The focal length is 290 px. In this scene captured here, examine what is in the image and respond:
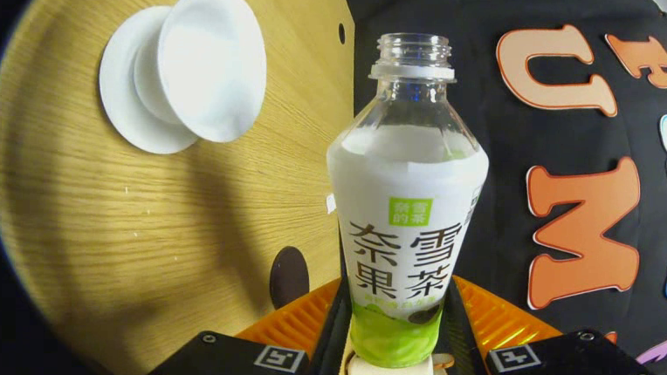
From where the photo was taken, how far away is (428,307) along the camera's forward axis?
107 millimetres

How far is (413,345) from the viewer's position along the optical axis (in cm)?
12.5

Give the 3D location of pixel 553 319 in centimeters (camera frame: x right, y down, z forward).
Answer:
(43.2, 34.5, 39.7)

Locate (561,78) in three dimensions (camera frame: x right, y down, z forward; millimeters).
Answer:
(514, -280, 441)

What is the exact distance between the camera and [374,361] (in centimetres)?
14.1

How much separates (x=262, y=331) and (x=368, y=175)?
0.271 feet

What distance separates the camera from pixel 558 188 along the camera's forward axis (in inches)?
16.96

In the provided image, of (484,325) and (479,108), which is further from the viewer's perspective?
(479,108)

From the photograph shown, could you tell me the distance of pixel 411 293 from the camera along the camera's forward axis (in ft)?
0.32

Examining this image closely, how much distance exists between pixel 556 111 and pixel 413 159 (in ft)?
2.00

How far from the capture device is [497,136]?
492 mm

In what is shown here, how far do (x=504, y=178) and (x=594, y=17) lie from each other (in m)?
0.69

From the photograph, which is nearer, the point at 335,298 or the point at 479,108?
the point at 335,298

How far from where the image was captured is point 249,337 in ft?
0.30

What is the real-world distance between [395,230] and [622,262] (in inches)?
26.71

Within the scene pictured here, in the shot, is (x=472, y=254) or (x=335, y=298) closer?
(x=335, y=298)

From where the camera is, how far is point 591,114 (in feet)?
1.34
